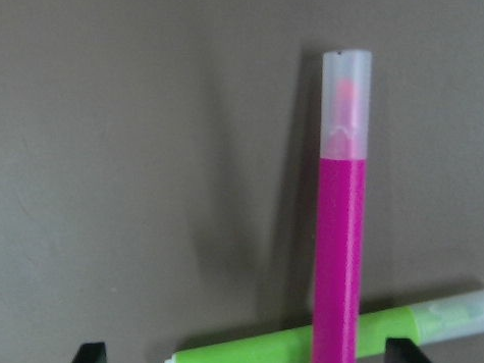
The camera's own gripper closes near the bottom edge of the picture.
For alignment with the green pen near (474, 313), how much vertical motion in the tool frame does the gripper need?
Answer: 6 millimetres up
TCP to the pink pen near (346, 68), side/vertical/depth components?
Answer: 34 millimetres right, then 95 millimetres up, then 6 millimetres forward
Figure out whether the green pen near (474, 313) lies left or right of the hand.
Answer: Right
